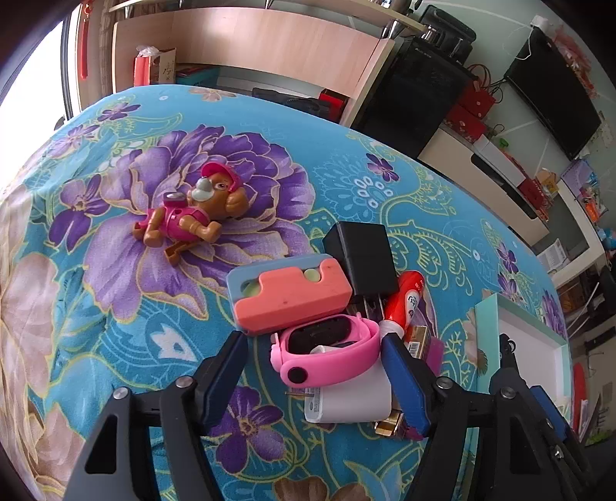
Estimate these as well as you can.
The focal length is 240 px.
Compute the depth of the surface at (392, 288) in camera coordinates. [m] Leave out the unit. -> 0.150
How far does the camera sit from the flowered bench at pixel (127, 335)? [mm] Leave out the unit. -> 100
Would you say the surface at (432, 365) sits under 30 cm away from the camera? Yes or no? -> Yes
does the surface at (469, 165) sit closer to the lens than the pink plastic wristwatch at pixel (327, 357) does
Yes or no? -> No
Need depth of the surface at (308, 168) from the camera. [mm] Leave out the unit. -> 213
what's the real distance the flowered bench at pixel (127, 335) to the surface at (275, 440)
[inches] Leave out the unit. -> 3.9
